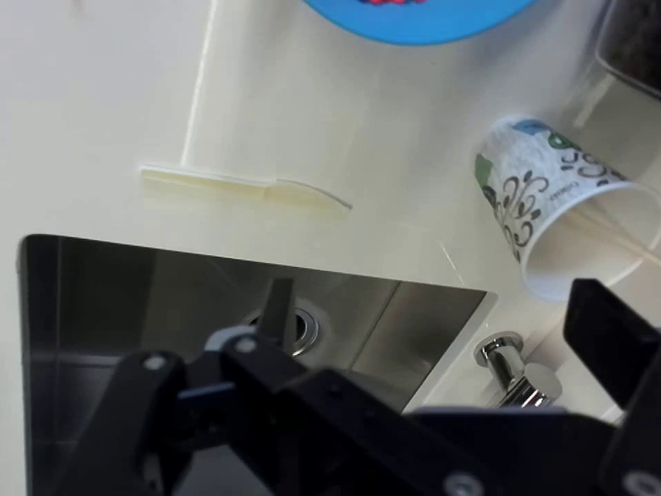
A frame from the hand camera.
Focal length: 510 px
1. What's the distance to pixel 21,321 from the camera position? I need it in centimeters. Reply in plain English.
Along the camera's viewing axis, pixel 21,321 is 40.1 centimeters out.
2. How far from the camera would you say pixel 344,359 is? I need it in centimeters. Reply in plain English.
From the lens, pixel 344,359 is about 51.9 centimeters away.
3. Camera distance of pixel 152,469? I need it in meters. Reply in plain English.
Pixel 152,469 lies at roughly 0.082 meters from the camera.
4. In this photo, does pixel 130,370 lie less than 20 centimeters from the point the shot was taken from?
Yes
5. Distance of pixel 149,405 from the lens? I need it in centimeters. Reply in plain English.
Seen from the camera, pixel 149,405 lies at a depth of 9.4 centimeters.
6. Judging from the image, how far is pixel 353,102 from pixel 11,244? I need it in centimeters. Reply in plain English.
In the real scene, pixel 353,102 and pixel 11,244 are separated by 25.5 centimeters, point to point.
